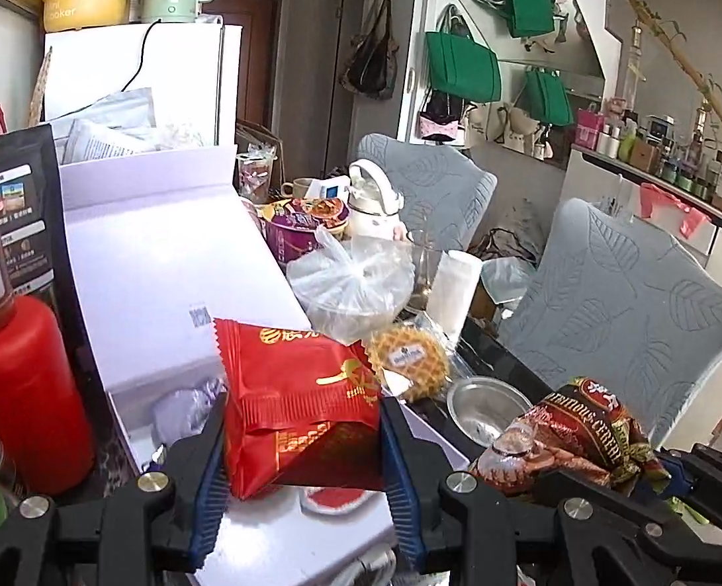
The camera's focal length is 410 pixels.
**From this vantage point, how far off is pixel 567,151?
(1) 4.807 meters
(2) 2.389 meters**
2

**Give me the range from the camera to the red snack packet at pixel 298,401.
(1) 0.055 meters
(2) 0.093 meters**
2

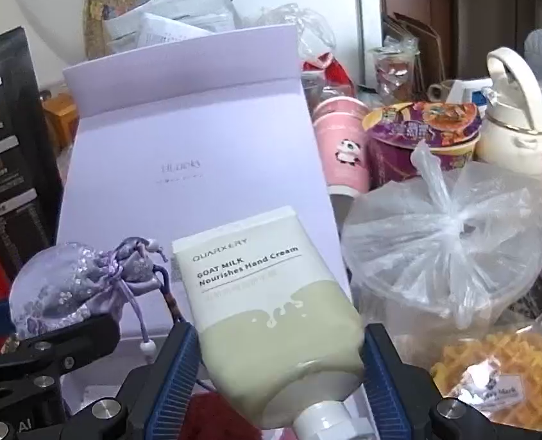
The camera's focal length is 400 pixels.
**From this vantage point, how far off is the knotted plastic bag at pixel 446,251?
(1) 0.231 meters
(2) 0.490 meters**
1

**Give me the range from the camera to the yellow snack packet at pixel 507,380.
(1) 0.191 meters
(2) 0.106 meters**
1

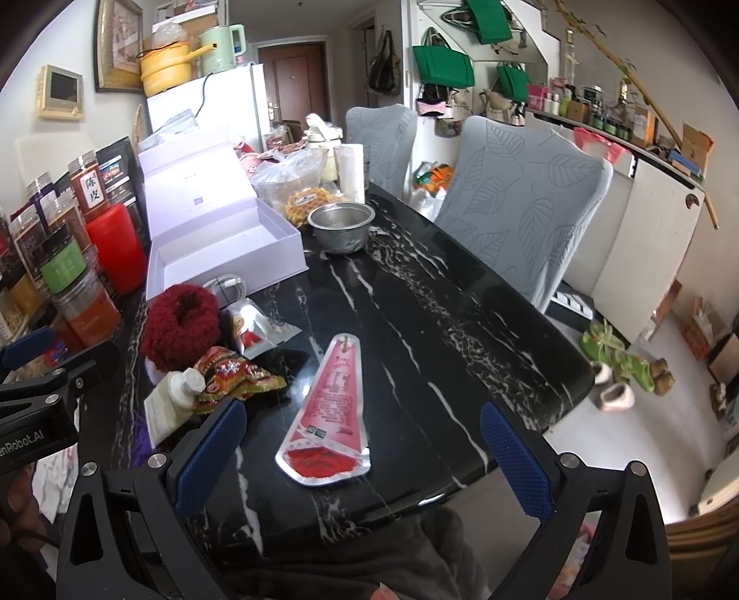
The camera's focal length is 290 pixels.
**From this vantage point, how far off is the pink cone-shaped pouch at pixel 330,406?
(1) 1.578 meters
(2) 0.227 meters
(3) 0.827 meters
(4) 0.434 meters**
2

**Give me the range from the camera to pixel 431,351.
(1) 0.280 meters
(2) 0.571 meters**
1

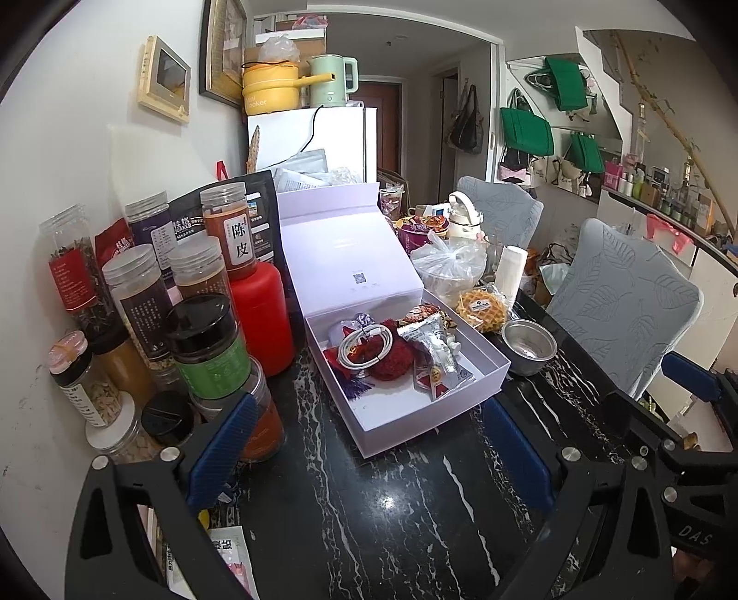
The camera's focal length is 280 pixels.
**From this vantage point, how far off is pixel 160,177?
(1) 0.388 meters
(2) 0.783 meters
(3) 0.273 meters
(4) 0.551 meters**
1

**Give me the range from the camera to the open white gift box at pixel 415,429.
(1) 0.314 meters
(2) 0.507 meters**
1

